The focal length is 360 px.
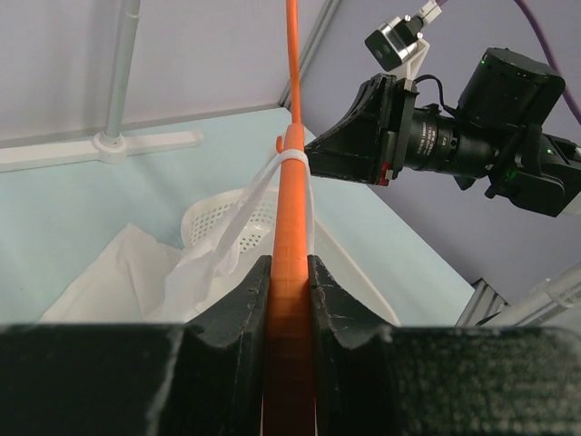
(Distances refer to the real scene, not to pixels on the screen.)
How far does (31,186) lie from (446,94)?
819 millimetres

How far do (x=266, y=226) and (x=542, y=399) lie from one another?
25.17 inches

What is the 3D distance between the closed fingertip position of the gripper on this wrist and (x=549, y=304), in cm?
21.9

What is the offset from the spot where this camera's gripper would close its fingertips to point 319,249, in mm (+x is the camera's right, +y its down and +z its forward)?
(47, 32, 474)

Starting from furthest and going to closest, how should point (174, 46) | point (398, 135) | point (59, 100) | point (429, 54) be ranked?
1. point (429, 54)
2. point (174, 46)
3. point (59, 100)
4. point (398, 135)

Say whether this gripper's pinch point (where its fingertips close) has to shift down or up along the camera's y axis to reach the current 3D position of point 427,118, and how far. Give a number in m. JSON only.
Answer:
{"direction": "up", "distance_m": 0.114}

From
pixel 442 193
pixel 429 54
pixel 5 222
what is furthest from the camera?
pixel 442 193

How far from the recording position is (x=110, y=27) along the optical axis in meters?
0.559

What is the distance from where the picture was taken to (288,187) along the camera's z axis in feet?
0.508

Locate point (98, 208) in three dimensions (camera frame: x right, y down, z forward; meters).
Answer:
(-0.305, -0.019, 0.551)

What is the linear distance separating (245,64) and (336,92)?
26.1cm

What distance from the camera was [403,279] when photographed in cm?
75.5

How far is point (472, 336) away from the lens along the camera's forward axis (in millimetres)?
34

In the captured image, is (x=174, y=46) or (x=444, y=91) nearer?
(x=174, y=46)

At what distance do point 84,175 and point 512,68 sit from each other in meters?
0.601

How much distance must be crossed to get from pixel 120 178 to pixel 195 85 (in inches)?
11.56

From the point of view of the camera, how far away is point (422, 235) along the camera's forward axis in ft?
3.060

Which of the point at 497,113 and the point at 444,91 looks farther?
the point at 444,91

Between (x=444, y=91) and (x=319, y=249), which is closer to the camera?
(x=319, y=249)

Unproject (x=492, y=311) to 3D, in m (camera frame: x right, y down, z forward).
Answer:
(0.459, 0.208, 0.812)

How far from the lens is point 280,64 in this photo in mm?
932

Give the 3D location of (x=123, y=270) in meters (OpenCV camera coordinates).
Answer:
(-0.244, 0.071, 0.504)

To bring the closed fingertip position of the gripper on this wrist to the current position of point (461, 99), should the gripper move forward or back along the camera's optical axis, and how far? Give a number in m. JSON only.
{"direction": "forward", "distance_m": 0.186}

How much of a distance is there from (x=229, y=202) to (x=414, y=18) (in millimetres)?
368

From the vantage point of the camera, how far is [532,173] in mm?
326

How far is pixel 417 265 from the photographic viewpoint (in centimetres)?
80.7

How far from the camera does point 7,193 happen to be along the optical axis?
50.4 cm
